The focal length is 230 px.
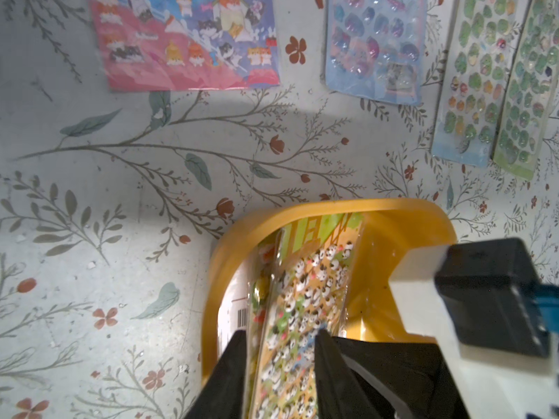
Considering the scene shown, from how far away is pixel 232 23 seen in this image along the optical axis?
0.14m

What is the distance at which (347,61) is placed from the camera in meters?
0.17

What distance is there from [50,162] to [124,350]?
10.4 cm

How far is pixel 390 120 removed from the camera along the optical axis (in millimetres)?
200

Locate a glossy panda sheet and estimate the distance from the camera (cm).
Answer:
(310,282), 15.4 cm

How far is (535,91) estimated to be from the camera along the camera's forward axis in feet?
0.95

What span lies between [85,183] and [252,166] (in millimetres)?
90

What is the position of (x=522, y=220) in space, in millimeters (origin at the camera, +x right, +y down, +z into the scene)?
(333, 14, 323)

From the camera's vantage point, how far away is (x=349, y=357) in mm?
147

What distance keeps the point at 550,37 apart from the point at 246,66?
1.302ft

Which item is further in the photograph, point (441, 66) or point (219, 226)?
point (441, 66)

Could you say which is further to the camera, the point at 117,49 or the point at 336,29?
the point at 336,29

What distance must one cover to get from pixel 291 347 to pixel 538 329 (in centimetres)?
12.0

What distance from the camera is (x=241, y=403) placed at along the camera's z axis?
83 millimetres

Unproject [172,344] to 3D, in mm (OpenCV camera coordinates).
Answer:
(-68, 80, 149)

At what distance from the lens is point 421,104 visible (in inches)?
8.36

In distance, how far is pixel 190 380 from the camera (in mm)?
158

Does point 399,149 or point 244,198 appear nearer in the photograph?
point 244,198
